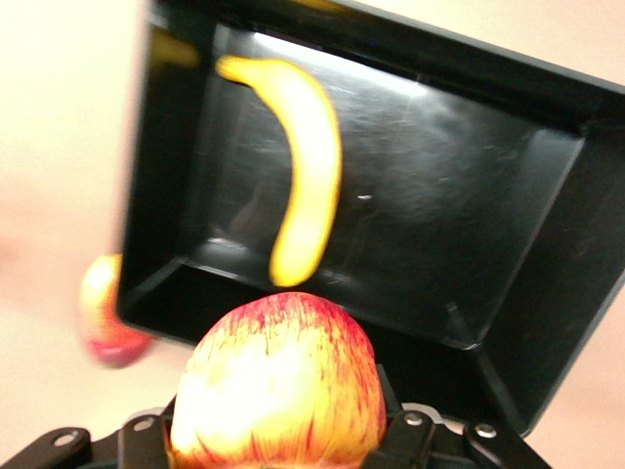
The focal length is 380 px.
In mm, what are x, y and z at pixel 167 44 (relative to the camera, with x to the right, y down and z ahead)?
(-92, -121, 234)

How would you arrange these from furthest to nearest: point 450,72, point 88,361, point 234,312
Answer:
point 88,361
point 450,72
point 234,312

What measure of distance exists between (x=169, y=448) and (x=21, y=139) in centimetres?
35.9

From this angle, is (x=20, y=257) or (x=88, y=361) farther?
(x=88, y=361)

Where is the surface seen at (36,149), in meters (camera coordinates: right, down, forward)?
(-0.254, -0.082, 0.341)

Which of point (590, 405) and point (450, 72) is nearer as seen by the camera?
point (450, 72)

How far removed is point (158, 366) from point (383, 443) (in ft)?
1.22

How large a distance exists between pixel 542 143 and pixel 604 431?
309 mm

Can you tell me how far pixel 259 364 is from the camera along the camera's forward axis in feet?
0.35

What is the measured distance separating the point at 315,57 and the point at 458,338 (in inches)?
11.16

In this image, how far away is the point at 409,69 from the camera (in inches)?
11.49

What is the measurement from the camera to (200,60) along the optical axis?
28.0 cm

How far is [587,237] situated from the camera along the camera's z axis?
26.7cm

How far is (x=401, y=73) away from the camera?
29.4 cm

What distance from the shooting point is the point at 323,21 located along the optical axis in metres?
0.25

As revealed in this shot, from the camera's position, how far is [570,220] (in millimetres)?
290

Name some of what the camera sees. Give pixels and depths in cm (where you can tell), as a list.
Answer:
- banana [307,147]: 28.4 cm
- red-yellow fruit [104,314]
- box floor [459,214]: 32.6 cm

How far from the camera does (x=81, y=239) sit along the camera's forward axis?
0.37 m
